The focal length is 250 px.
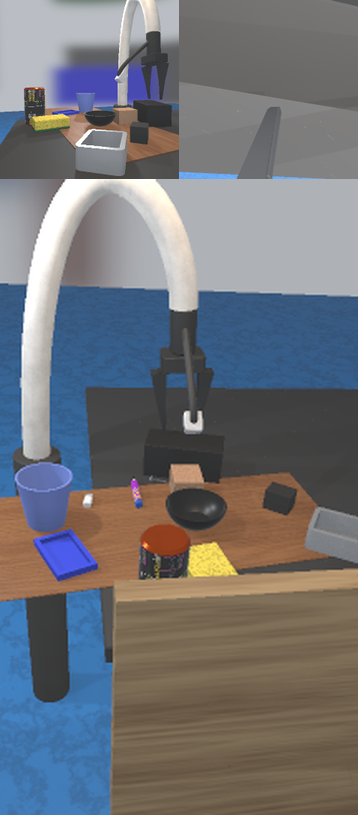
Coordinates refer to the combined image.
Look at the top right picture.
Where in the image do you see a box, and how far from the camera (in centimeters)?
(313, 12), 9.2 centimeters

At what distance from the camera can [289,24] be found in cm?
10.0

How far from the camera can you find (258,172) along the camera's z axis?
11.6 centimetres

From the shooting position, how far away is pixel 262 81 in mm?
138

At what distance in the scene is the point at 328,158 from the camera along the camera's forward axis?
408 millimetres

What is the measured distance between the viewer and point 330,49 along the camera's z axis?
10.7 cm

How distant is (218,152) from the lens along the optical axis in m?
0.46

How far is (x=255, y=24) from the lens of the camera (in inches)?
4.11

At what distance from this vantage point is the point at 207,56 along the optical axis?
12.9cm
